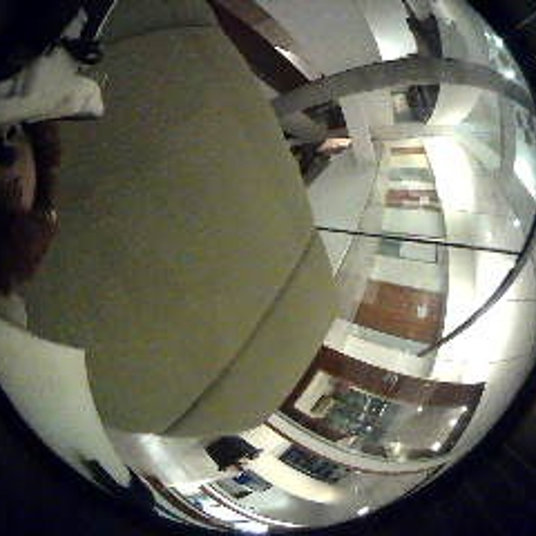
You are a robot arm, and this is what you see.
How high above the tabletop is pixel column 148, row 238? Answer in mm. 0mm.
